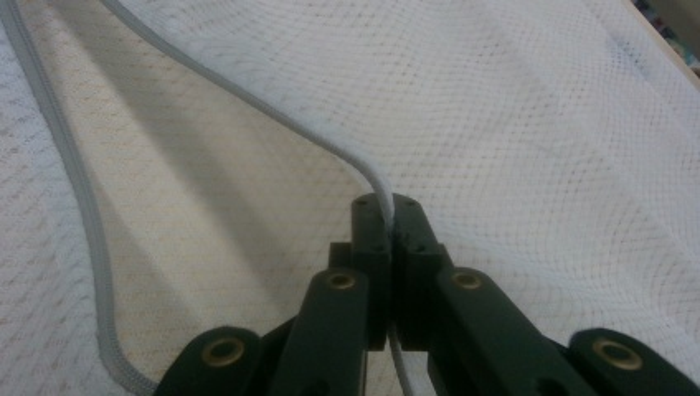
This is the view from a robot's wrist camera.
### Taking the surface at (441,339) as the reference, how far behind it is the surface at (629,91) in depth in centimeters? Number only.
20.4

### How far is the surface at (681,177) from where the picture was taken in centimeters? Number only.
25.6

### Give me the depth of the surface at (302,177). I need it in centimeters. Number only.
15.8

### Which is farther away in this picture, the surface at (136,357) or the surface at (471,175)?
surface at (471,175)

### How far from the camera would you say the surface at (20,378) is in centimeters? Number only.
8.5

